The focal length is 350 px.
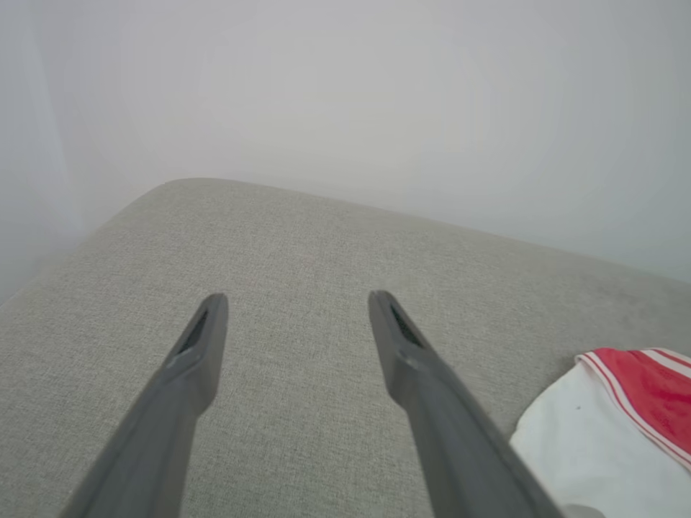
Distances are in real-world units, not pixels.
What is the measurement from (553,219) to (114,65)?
81.8cm

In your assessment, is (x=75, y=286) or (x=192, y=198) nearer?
(x=75, y=286)

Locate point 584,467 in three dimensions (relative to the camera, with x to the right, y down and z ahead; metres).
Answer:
(0.151, 0.133, 0.240)

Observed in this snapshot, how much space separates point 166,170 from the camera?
0.679 metres

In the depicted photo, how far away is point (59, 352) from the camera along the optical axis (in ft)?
0.746

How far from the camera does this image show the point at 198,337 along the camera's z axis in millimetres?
83

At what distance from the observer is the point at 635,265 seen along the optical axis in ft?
2.281

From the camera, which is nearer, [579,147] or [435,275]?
[435,275]

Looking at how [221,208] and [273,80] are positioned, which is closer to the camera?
[221,208]

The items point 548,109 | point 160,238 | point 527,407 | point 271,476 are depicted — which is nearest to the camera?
point 271,476

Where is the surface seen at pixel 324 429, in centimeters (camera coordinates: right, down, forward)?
(-1.4, 10.9, 22.7)

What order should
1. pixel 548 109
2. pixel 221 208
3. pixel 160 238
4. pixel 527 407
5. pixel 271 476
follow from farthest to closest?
pixel 548 109, pixel 221 208, pixel 160 238, pixel 527 407, pixel 271 476

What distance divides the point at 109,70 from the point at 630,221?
3.111ft

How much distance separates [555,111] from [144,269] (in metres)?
0.600

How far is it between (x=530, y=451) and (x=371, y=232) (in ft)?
0.839

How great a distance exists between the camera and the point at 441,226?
471 mm

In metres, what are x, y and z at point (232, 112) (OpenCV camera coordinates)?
(-0.196, -0.255, 0.591)

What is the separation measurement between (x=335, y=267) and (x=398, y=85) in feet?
1.136

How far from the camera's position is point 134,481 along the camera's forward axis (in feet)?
0.168

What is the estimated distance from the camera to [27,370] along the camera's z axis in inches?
8.42

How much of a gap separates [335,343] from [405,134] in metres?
0.422

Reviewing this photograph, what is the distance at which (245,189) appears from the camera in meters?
0.493

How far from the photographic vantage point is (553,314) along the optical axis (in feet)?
1.160
